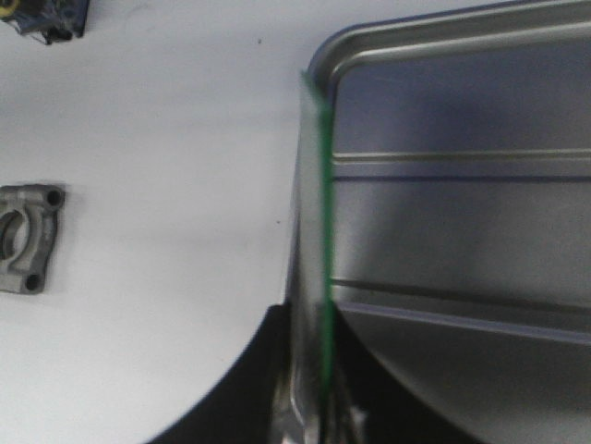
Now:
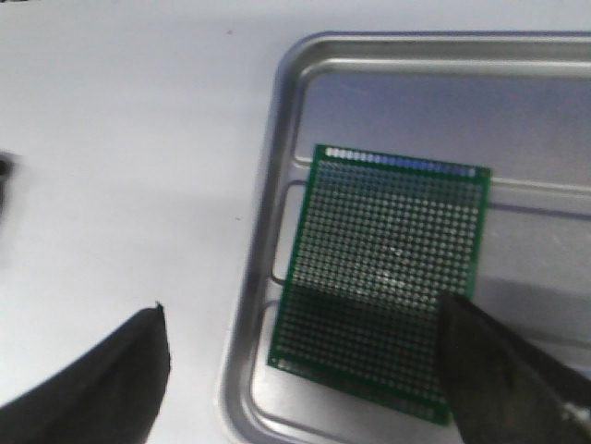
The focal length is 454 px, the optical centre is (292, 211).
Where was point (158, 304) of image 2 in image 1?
moved
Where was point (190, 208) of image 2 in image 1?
[232, 217]
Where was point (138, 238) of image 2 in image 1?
[185, 250]
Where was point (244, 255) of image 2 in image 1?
[287, 258]
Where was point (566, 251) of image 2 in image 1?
out of view
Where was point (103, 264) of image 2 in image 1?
[154, 279]
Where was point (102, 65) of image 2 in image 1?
[142, 90]
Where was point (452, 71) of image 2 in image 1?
[489, 47]
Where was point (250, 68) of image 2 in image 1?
[281, 74]
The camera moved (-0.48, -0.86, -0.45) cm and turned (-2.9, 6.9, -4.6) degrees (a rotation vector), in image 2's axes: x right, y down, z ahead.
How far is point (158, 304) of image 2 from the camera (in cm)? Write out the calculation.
Same point in image 1: it moved, so can't triangulate
Estimated depth ≈ 17.2 cm
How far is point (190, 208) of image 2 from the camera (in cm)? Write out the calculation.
Same point in image 1: (232, 217)
Lens distortion: small
Corrected for the turn = (232, 217) rotated by (2.9, -6.9, 4.6) degrees = (176, 187)
Shift in y = 187 - 208 = -21 px
Pixels from centre = 187 - 211 = -24 px
Depth = (focal length · move down - pixels from centre · move ahead) / shift = (454 · (-0.86) - (-24) · (-0.45)) / (-21) = (-390.44 - 10.8) / (-21) = -401.24 / (-21) = 19.1 cm
